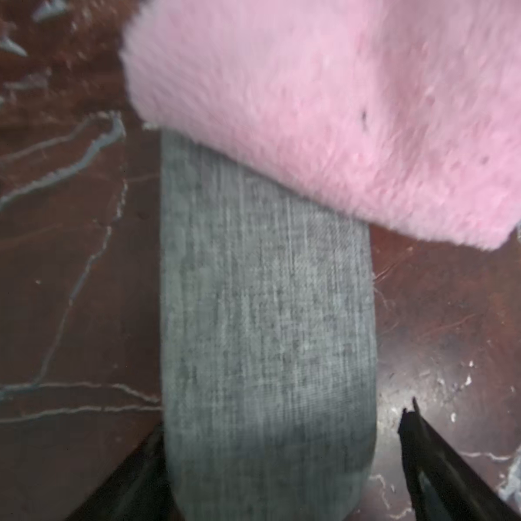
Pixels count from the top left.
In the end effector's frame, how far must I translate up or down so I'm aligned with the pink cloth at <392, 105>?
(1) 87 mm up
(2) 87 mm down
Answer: (1) 87 mm up
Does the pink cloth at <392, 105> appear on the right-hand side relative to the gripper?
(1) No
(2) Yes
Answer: (2) Yes
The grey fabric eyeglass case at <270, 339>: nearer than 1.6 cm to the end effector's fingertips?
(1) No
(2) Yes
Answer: (1) No
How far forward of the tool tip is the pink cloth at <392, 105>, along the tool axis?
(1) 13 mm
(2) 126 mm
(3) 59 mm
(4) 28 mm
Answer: (1) 13 mm
